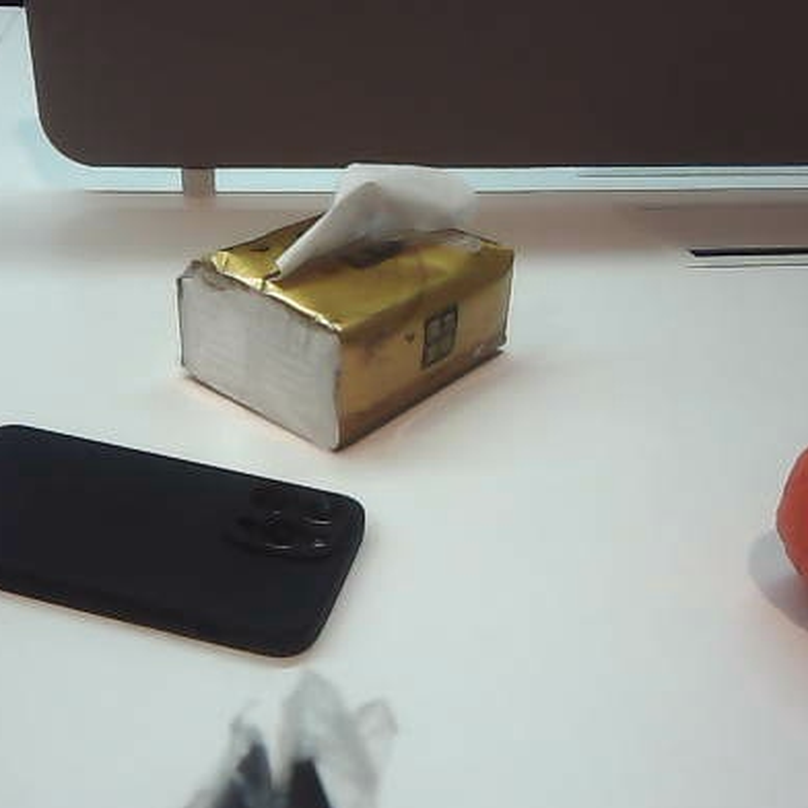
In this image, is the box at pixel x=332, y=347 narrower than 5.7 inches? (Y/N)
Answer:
Y
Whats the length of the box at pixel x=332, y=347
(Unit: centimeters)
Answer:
15.7 centimeters
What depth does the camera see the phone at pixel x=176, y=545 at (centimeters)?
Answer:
32.6 centimeters
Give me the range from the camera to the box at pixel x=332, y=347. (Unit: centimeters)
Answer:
37.2 centimeters
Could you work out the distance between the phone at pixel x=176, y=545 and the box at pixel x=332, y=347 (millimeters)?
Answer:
101 millimeters
